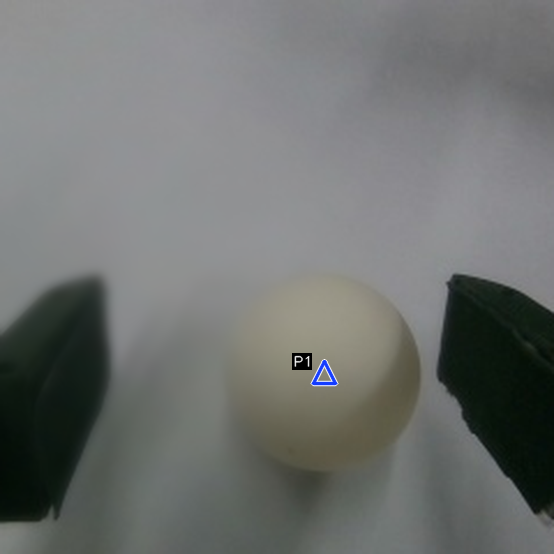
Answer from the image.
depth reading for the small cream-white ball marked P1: 9 centimetres
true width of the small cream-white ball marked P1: 4 centimetres
